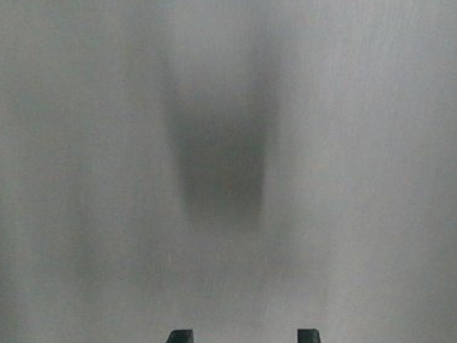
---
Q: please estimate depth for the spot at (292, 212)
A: 21.2 cm
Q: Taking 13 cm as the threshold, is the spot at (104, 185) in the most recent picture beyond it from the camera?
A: Yes
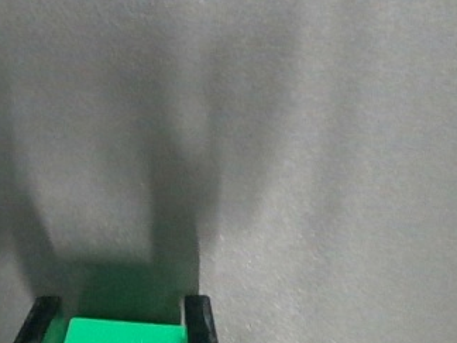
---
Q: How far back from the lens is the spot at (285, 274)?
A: 17.0 cm
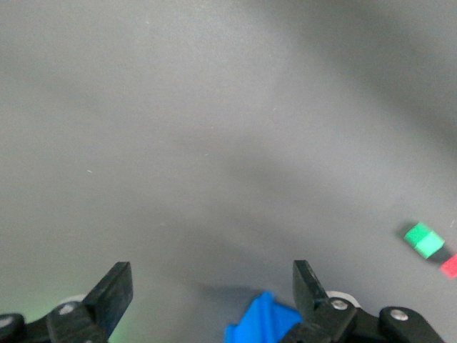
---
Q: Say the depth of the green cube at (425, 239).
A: 50.0 cm
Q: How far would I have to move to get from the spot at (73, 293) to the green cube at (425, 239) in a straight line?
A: 69.3 cm
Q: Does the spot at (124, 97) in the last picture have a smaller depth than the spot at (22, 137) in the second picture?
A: No
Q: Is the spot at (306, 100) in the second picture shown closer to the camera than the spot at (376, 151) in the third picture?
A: Yes
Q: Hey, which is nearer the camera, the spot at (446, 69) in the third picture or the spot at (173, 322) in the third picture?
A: The spot at (446, 69) in the third picture
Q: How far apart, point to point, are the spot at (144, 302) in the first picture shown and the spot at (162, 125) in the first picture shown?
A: 9.0 cm
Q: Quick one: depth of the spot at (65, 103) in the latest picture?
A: 44.6 cm
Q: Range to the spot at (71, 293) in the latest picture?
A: 56.5 cm
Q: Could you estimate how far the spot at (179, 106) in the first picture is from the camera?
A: 20.5 cm
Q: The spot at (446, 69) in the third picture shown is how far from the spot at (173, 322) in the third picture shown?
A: 67.3 cm
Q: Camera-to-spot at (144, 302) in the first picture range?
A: 23.3 cm
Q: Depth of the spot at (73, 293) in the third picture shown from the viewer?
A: 56.4 cm
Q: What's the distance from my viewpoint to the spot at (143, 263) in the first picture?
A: 22.7 cm
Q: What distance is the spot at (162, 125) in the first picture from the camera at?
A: 20.7 cm
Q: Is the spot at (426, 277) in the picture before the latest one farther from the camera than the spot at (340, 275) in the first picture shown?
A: No
